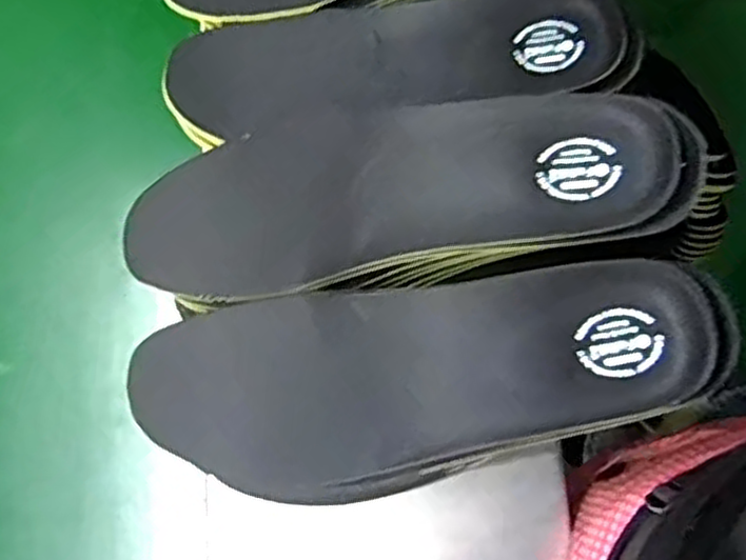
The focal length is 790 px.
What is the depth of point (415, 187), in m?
0.448
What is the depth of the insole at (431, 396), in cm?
43.3
